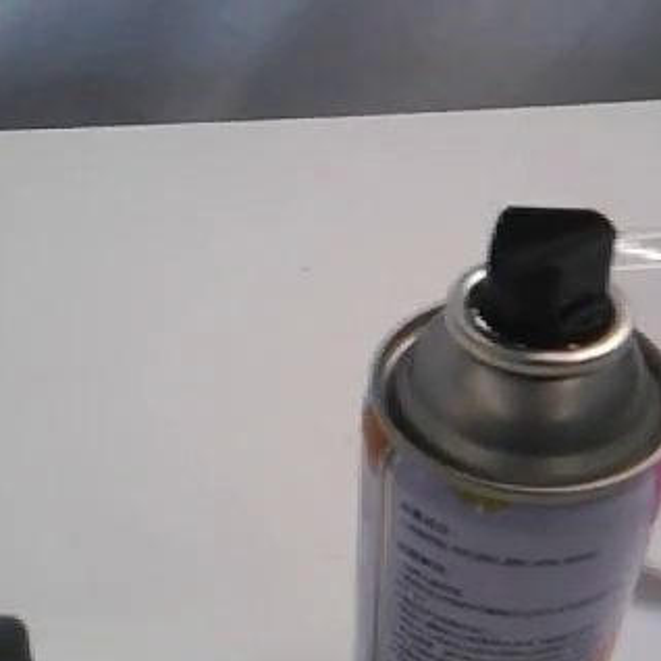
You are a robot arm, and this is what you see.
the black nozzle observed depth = 168 mm
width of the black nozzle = 21 mm
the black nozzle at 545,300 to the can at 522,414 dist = 20 mm
